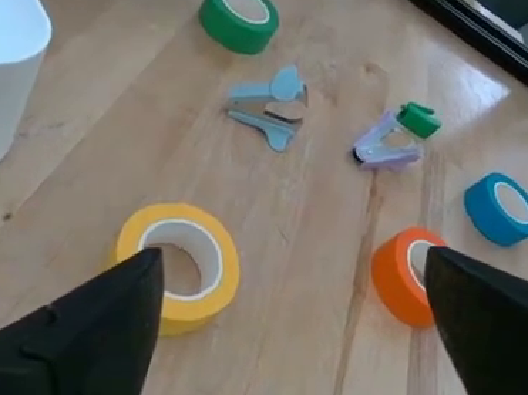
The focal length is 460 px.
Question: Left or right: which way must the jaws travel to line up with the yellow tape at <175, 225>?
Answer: left

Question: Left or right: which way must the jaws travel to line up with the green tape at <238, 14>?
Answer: left

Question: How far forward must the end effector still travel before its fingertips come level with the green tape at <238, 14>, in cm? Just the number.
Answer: 28.4

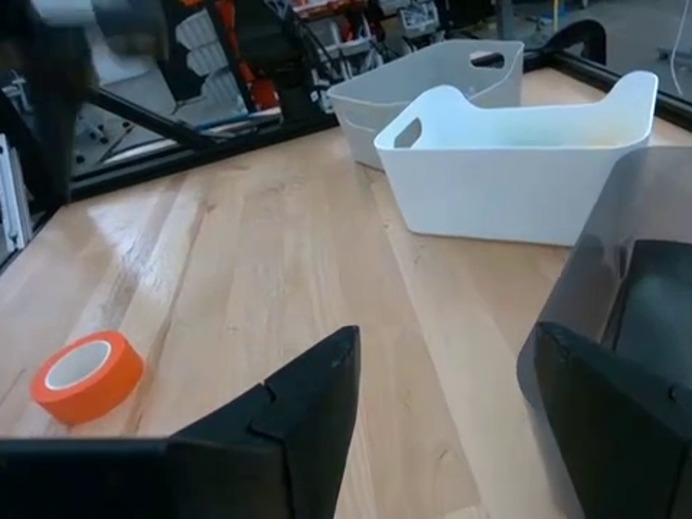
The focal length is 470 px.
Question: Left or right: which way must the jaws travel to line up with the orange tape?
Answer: left

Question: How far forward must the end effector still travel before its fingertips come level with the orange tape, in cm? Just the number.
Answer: 15.8

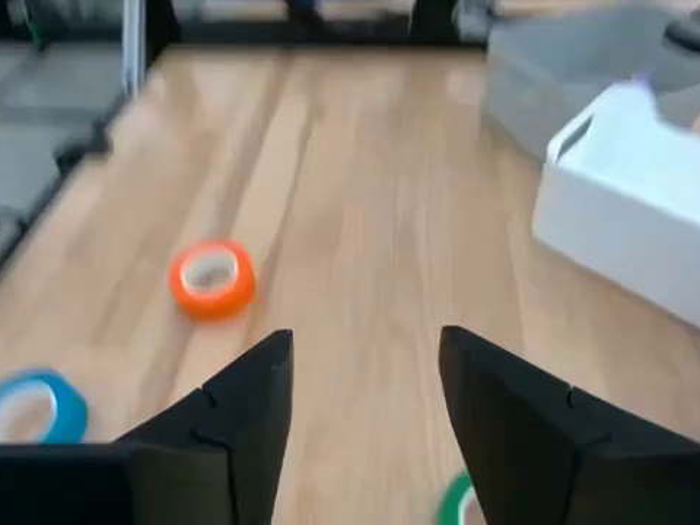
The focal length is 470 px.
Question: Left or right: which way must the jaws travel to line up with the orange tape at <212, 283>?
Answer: left

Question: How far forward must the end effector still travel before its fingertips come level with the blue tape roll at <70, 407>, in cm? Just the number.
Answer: 14.6

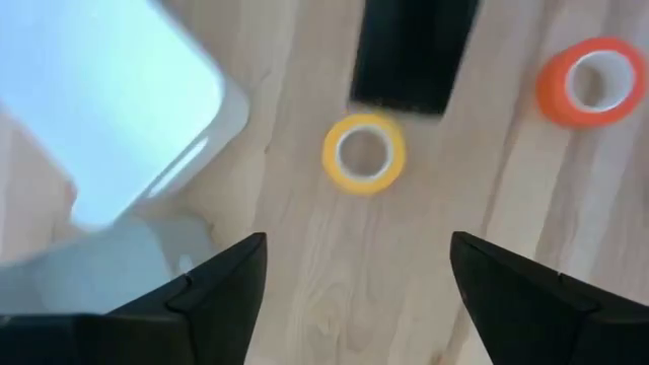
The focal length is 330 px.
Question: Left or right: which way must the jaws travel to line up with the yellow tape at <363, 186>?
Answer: right

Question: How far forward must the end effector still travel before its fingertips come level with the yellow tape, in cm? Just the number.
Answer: 13.7

